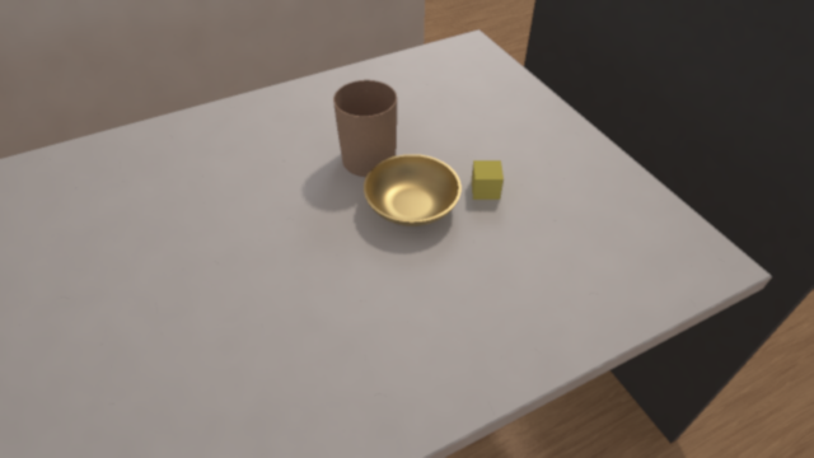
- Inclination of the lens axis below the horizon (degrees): 48
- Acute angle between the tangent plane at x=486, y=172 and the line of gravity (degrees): 89
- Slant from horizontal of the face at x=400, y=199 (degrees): 0
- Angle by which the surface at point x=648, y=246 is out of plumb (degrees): 90
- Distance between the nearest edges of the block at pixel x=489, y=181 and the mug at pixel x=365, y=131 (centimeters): 12
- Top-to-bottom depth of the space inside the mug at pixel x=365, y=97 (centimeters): 11
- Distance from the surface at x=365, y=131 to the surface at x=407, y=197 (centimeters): 11
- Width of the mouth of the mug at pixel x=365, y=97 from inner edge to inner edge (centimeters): 9
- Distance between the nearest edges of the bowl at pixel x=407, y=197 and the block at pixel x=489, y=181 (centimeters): 2
